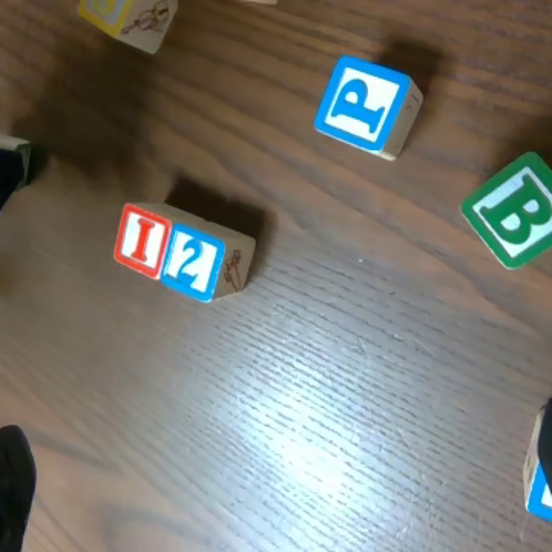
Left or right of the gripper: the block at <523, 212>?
right
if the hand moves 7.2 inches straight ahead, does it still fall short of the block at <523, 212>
No
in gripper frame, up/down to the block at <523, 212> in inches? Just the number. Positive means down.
-0.8
